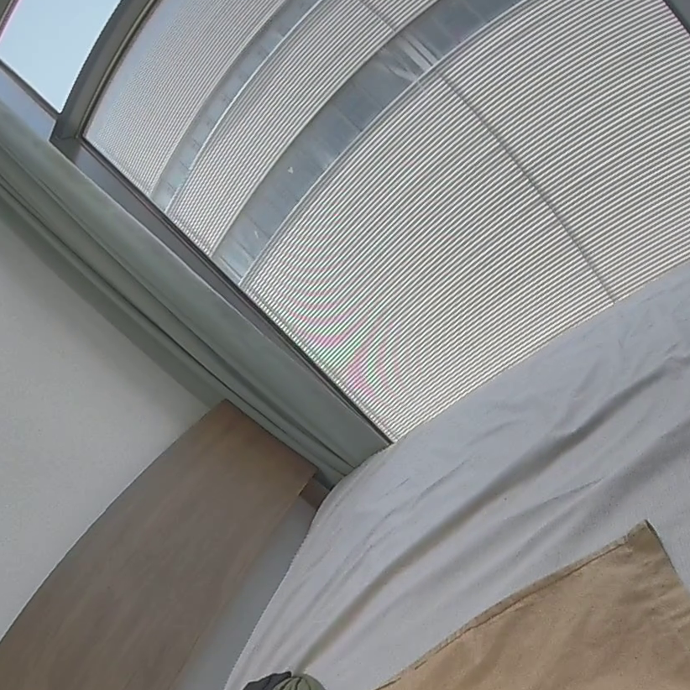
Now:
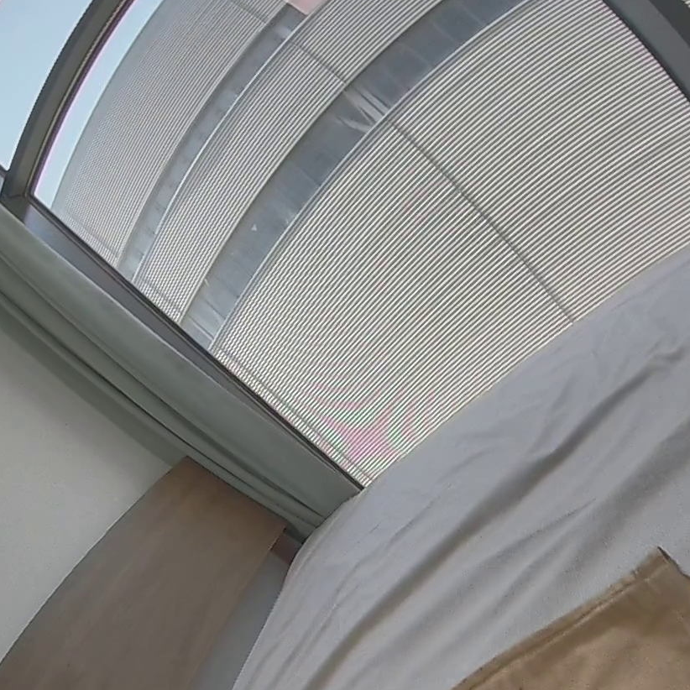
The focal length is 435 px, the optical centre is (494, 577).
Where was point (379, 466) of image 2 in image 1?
[407, 420]
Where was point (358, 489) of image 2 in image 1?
[386, 443]
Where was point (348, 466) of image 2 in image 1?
[376, 417]
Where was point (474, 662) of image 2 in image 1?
[491, 599]
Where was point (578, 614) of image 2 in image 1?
[577, 566]
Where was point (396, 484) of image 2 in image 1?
[427, 443]
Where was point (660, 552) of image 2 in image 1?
[646, 525]
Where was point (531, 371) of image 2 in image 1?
[562, 350]
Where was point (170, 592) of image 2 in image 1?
[206, 526]
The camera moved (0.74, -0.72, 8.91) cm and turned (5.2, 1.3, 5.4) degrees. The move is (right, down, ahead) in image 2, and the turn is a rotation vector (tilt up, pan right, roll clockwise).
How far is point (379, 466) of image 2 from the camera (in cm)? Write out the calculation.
Same point in image 1: (407, 420)
Lens distortion: small
With the camera's turn undone = (407, 420) rotated by (-5.2, -1.3, -5.4) degrees = (387, 472)
Shift in x = 387 − 379 = 8 px, too small to triangulate
Depth ≈ 126.8 cm
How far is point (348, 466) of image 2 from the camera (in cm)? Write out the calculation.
Same point in image 1: (376, 417)
Lens distortion: too large to triangulate
Depth ≈ 127.3 cm
